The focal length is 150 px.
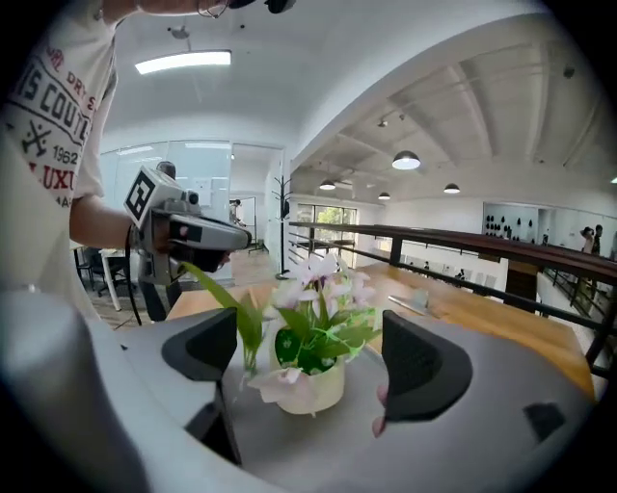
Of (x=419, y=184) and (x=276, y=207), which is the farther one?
(x=419, y=184)

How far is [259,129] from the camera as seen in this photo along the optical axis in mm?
2123

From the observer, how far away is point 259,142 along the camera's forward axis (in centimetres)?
217.1

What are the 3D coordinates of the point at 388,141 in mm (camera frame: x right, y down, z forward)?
(2238, -2931, 3388)

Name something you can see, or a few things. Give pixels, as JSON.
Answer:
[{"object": "pot", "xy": [311, 387]}]

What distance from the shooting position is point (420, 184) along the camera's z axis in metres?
4.772

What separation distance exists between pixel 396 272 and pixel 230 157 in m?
2.719

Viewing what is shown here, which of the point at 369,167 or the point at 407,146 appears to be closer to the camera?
the point at 407,146

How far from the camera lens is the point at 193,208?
0.581ft

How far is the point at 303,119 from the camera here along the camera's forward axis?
2050 millimetres

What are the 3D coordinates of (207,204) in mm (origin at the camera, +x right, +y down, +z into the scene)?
(-1623, -616, 2013)

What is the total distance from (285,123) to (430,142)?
3.945 metres

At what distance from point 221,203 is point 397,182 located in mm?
6606

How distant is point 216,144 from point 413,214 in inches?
273.53

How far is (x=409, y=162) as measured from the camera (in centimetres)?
203.6

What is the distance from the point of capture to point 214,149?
75.50 inches

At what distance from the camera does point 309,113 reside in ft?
5.907

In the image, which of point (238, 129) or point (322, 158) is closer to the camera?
point (238, 129)
